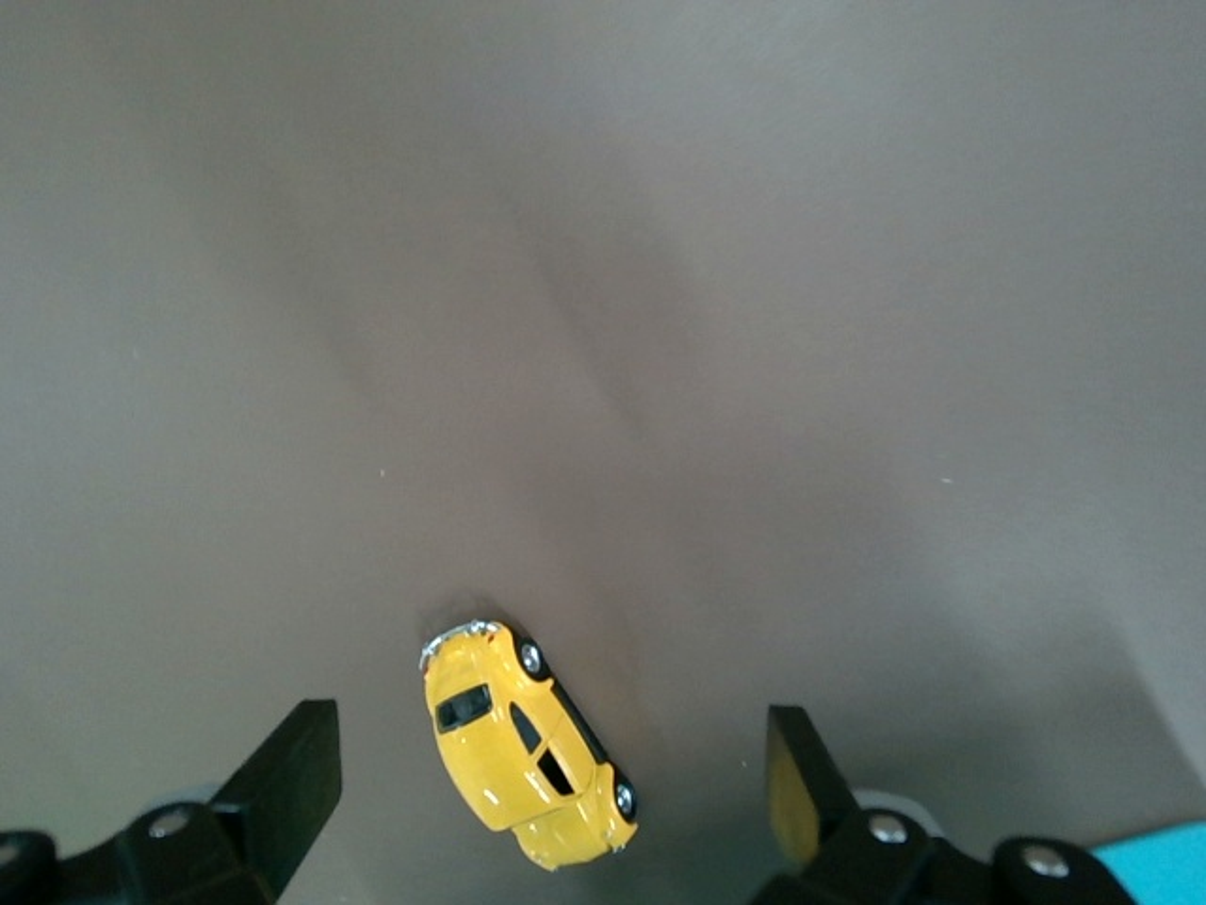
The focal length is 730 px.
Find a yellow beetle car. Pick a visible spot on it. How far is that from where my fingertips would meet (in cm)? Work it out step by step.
Where the fingertips would meet: pixel (559, 721), depth ~ 16.4 cm
Yellow beetle car: pixel (521, 753), depth ~ 25.9 cm
Ahead = object depth - fingertip depth = 25.9 - 16.4 = 9.5 cm
Right of the fingertips ~ -2.0 cm
Down from the fingertips ~ 4.6 cm
Total distance = sqrt(ahead**2 + right**2 + down**2) = sqrt(9.5**2 + (-2.0)**2 + 4.6**2) = 10.7 cm
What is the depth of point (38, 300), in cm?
29.6
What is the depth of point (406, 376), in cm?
26.9
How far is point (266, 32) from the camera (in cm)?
25.0
